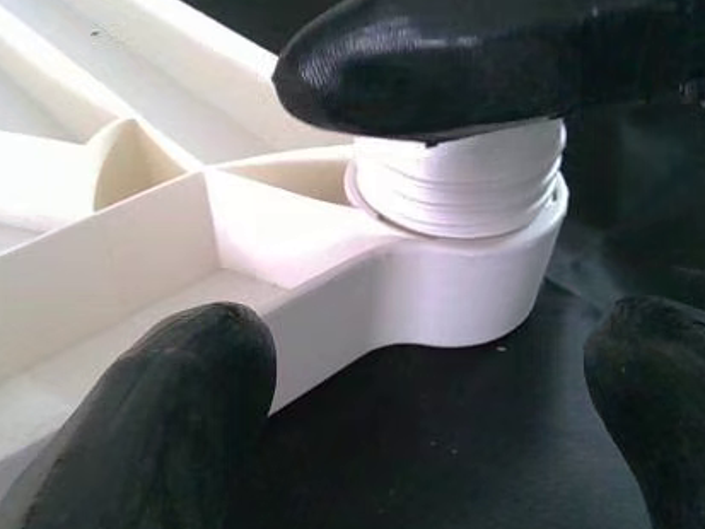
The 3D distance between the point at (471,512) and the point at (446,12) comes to 98 millimeters.
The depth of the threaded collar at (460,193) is 132 millimeters.
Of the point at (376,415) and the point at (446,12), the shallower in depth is the point at (446,12).
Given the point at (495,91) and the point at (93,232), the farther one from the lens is the point at (93,232).
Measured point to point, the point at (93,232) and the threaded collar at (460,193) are 67 millimeters apart.
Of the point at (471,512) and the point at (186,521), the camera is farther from the point at (471,512).
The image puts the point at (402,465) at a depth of 148 millimeters.
